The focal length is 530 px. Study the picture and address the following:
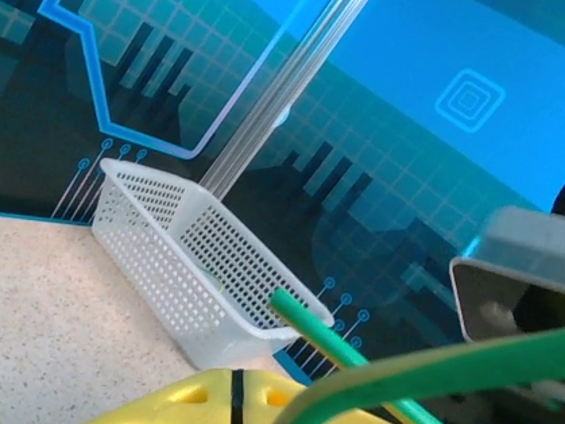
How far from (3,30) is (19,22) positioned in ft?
0.061

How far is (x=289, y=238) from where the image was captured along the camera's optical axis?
2.930 ft

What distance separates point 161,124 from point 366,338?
1.474ft

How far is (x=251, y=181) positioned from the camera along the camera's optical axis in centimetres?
93.3

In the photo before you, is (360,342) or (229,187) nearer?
(360,342)

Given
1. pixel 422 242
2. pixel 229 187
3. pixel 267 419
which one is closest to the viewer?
pixel 267 419

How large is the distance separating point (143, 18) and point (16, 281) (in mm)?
345

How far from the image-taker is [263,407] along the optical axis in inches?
2.99

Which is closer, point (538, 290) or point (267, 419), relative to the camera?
point (267, 419)

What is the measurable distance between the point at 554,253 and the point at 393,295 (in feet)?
2.285

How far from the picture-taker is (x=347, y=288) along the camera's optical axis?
84.3 cm

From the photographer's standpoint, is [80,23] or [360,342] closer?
[80,23]

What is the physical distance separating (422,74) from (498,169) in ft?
0.598

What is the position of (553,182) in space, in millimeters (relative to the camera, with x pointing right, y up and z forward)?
(358, 39, 732)

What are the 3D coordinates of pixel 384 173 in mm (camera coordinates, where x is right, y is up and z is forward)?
(157, 60, 833)

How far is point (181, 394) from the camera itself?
7.9 centimetres

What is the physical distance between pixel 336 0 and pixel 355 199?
326 mm

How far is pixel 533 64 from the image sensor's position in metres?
0.754

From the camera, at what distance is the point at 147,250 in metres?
0.664

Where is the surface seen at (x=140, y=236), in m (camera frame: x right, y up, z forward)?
(-0.184, -0.032, 0.669)

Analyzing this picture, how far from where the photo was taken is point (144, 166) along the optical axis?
0.807m

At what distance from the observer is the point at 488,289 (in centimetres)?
14.3

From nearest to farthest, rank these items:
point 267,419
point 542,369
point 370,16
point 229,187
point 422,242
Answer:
point 542,369
point 267,419
point 422,242
point 370,16
point 229,187
